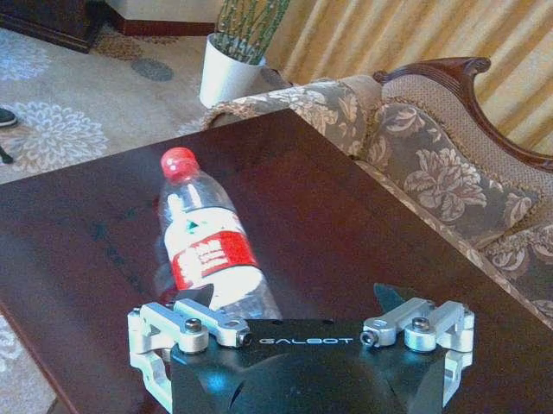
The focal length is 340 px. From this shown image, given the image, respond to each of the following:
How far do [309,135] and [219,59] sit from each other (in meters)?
1.453

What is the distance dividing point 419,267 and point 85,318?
1.182 ft

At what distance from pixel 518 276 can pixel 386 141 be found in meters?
0.685

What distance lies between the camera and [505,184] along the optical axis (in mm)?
1286

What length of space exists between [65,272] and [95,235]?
39 mm

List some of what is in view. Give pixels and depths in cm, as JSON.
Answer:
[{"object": "bottle", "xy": [208, 246], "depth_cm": 24.7}]

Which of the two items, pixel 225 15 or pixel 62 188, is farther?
pixel 225 15

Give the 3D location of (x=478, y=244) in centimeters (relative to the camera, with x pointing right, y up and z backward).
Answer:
(77.4, -12.8, -130.5)

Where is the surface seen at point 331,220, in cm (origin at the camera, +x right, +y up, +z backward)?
(6.5, -1.1, -41.4)

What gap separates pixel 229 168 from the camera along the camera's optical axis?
405 mm

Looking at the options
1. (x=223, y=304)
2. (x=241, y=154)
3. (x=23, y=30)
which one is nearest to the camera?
(x=223, y=304)

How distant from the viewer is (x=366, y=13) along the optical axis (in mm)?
2000

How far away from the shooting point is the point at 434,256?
1.468ft

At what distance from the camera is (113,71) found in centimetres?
182.7

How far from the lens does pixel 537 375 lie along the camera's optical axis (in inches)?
14.86

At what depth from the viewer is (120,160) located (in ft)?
1.138

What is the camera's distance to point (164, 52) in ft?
7.200

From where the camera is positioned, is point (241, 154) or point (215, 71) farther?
point (215, 71)
